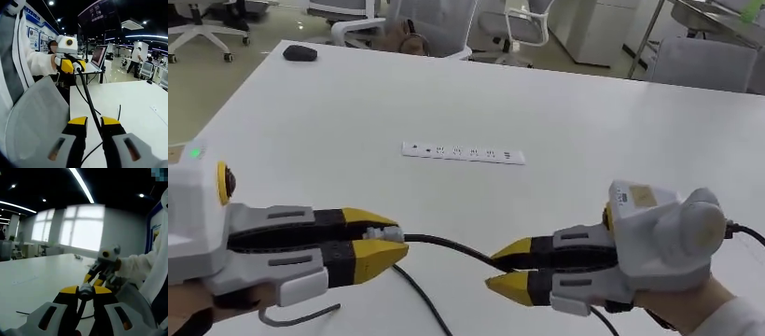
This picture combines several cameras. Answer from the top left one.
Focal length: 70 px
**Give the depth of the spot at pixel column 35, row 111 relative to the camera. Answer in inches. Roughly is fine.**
8 inches.

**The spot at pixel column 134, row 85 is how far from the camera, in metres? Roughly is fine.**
0.69 metres.

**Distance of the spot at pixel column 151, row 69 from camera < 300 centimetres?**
Yes.

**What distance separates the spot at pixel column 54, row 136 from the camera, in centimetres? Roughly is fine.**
23 centimetres.

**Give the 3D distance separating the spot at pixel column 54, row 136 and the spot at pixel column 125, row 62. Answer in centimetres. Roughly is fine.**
480 centimetres.

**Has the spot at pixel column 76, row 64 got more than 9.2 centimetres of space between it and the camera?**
Yes.

